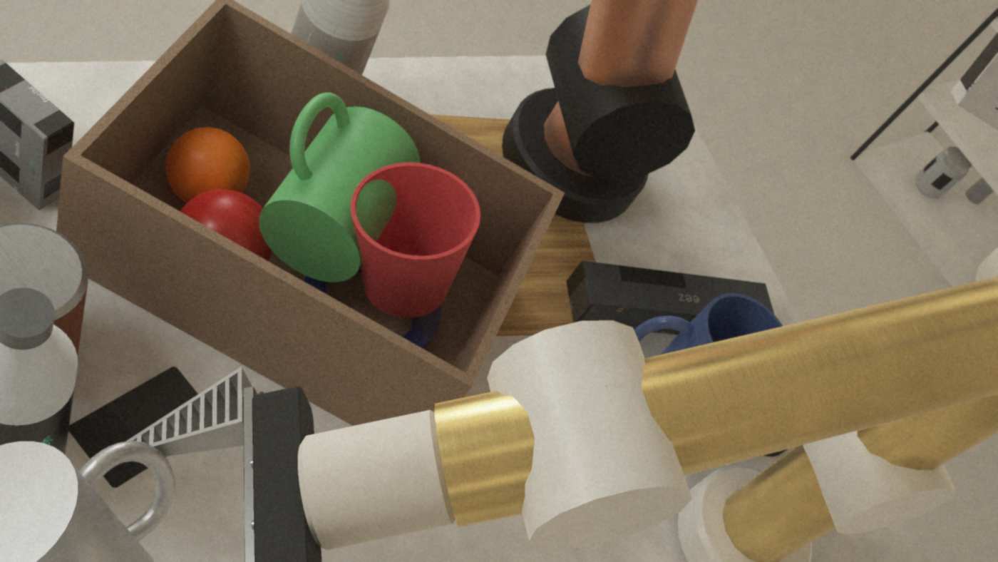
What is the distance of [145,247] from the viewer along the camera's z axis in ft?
2.406

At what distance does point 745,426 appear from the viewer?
52.5cm

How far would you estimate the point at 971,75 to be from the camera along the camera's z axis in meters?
1.016

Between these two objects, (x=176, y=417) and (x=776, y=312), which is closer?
(x=176, y=417)

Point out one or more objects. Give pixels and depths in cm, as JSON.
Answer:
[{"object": "box", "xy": [648, 294], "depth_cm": 93.5}]

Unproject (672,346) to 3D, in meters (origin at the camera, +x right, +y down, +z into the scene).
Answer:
(0.141, 0.053, 0.882)

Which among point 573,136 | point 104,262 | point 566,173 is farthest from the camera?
point 566,173

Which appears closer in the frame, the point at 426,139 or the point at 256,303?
the point at 256,303

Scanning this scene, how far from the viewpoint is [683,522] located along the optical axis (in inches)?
33.43

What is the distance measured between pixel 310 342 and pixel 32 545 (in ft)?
0.939

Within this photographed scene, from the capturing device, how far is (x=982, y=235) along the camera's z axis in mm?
2516

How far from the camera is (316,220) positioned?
29.44 inches

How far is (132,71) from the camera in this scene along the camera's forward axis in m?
0.905

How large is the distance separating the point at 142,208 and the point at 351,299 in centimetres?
20.2

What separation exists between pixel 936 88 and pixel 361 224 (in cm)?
195.6

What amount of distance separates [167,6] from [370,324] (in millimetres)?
1482

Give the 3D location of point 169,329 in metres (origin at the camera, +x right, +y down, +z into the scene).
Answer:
(-0.239, 0.035, 0.791)

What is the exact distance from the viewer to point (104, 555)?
51.3 centimetres
